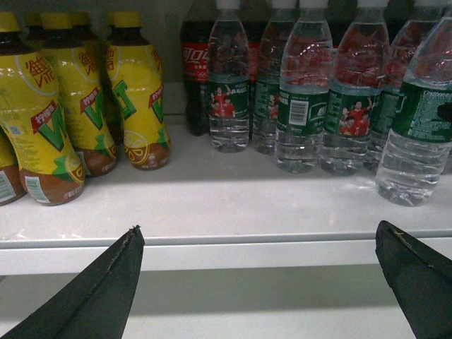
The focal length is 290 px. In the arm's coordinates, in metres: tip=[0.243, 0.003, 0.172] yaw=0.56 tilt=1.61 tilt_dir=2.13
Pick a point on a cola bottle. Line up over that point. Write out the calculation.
Cola bottle: at (195, 63)
Going straight down, the gripper lands: below the picture
Offset right in the picture ≈ -0.067 m
Offset up in the picture ≈ 0.407 m
Picture right, in the arm's axes = (cos(yaw), sin(yaw)) = (cos(0.56), sin(0.56)) = (0.847, 0.531)
Picture up, in the arm's axes = (-sin(yaw), cos(yaw)) = (-0.531, 0.847)
Move = offset right × picture right + offset up × picture up = -0.067 × (0.847, 0.531) + 0.407 × (-0.531, 0.847) = (-0.273, 0.309) m
New position = tip + move = (0.243, 0.003) + (-0.273, 0.309) = (-0.030, 0.312) m
Length of the move = √((-0.273)² + 0.309²) = 0.412 m
Lined up already (within 0.02 m)? 0.412 ≥ 0.02, so no
